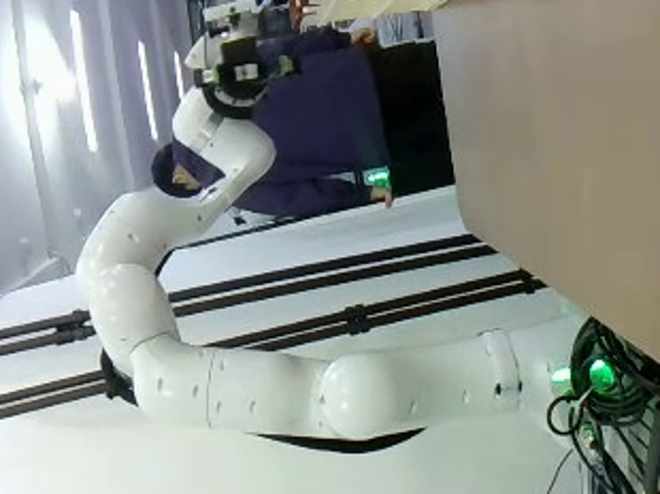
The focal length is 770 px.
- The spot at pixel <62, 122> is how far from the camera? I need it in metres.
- 4.37 m
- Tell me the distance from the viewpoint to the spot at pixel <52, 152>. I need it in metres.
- 4.17 m
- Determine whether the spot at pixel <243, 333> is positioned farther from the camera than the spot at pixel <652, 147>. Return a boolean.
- True
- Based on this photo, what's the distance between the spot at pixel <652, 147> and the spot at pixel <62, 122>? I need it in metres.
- 4.33 m
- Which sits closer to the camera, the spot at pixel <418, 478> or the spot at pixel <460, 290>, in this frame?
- The spot at pixel <460, 290>
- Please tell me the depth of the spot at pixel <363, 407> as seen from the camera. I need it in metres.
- 0.94 m
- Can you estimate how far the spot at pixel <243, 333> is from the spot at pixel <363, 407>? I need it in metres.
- 0.88 m
